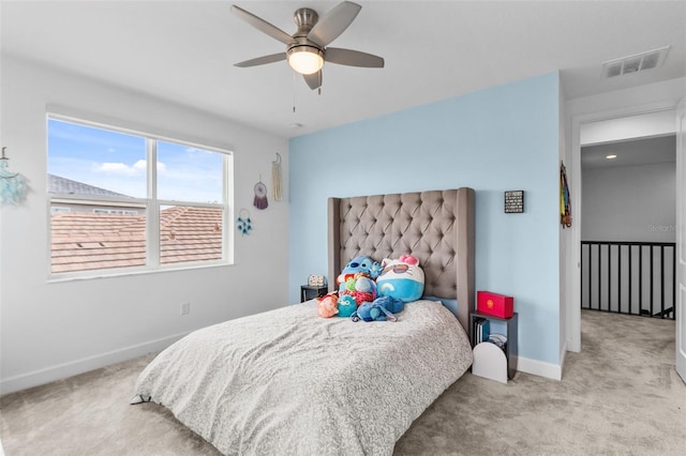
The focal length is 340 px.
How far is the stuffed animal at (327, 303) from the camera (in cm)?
265.3
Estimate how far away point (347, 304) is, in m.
2.666
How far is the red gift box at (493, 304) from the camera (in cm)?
277.1
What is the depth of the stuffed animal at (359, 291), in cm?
291.2
